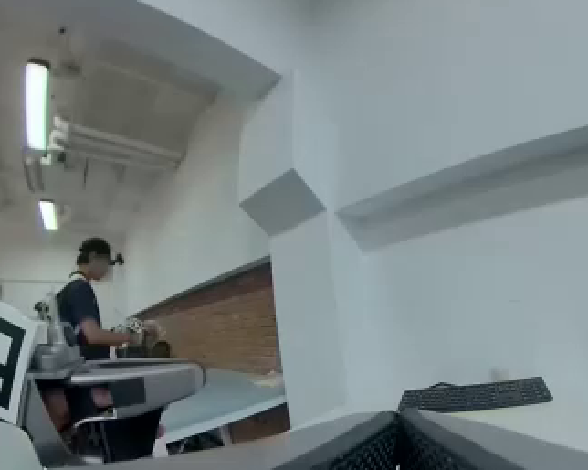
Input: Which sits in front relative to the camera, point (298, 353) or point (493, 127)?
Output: point (493, 127)
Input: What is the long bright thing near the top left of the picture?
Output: It is a lit tube-style light fixture on the ceiling.
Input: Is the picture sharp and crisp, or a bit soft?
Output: The picture is a bit soft and blurry, with little fine detail.
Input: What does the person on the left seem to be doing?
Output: Working with their hands at a table
